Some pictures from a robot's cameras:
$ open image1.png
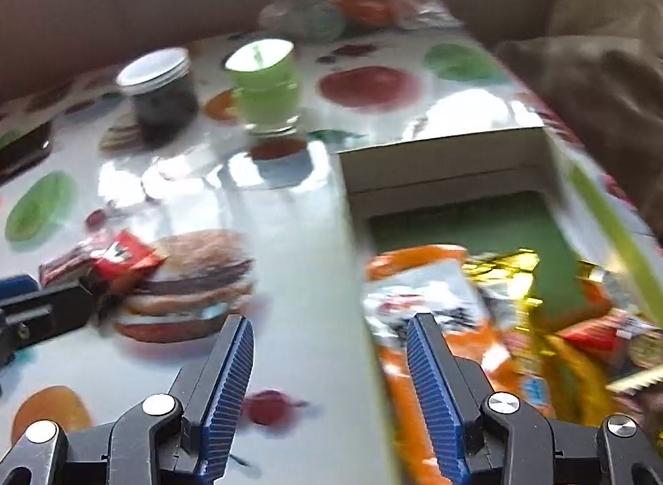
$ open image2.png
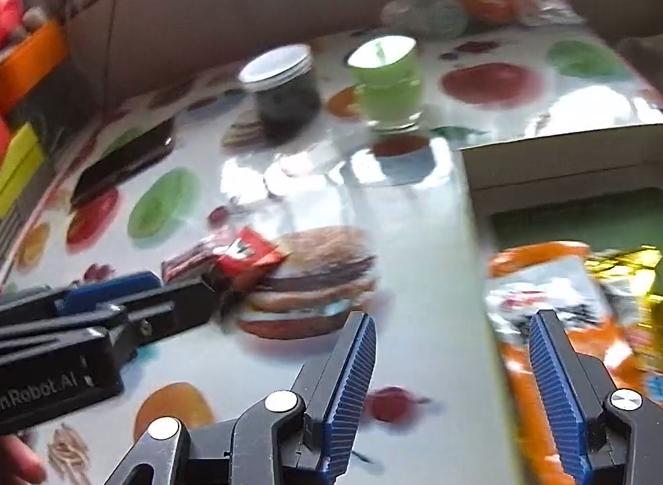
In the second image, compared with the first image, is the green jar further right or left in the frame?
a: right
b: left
a
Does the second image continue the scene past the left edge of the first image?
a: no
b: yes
b
